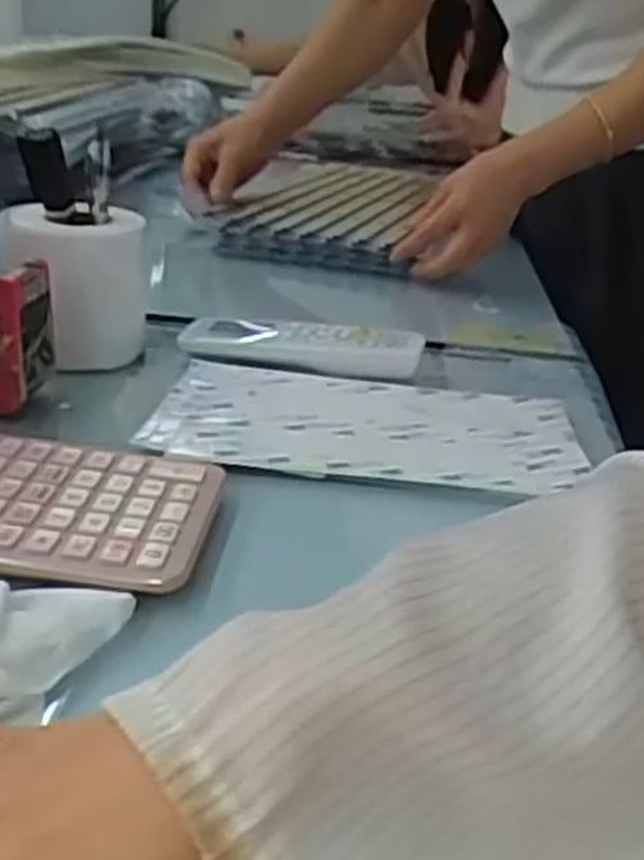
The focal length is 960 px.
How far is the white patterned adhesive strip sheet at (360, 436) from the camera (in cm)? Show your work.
Edge pixels: (157, 406), (588, 457)
Actual size ~ 25.5 cm
Apparent size = sqrt((588 - 157)**2 + (457 - 406)**2) = 434 px
Depth = focal length * actual size / apparent size = 960 * 25.5 / 434 = 56.4 cm
